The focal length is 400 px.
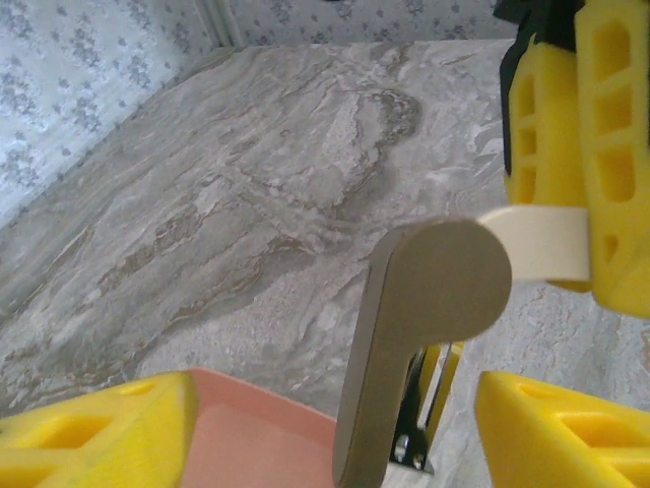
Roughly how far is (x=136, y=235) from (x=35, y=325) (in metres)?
0.118

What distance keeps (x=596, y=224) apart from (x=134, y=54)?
2.254 ft

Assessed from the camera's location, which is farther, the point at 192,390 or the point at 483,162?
the point at 483,162

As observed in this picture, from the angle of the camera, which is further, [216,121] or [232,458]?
[216,121]

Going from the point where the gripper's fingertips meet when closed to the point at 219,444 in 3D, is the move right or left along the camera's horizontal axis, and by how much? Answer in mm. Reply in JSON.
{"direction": "left", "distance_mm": 71}

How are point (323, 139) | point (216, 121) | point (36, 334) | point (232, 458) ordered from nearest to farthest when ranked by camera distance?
point (232, 458) → point (36, 334) → point (323, 139) → point (216, 121)

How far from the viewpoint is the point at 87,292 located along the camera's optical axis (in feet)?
1.204

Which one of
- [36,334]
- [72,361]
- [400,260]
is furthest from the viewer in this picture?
[36,334]

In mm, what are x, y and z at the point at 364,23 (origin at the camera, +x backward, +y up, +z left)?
(-626, 348, -54)

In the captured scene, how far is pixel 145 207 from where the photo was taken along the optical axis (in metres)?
0.434

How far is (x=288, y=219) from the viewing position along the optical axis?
14.82 inches

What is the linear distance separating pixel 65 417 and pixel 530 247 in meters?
0.095

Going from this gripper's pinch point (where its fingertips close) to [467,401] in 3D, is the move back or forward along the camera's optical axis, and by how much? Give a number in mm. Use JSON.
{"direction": "forward", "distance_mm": 147}

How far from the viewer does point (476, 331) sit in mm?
80

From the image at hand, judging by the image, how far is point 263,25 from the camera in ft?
2.313

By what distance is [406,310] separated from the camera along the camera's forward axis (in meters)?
0.079

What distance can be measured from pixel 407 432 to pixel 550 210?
5.8 centimetres

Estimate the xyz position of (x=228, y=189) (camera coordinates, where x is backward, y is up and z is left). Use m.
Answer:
(-0.426, 0.059, 0.109)

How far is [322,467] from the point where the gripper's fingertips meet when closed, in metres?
0.167

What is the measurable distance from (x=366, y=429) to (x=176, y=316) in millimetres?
282

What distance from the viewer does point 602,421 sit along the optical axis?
6.9 cm

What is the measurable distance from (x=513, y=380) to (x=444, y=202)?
0.927 feet

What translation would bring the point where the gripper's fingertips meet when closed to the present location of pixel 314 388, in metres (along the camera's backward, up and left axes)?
(-0.171, -0.061, 0.012)

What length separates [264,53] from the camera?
0.644 m

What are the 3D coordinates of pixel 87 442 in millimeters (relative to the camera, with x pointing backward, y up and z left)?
(-61, -30, 37)

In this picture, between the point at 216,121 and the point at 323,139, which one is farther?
the point at 216,121

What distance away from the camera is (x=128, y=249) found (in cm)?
39.5
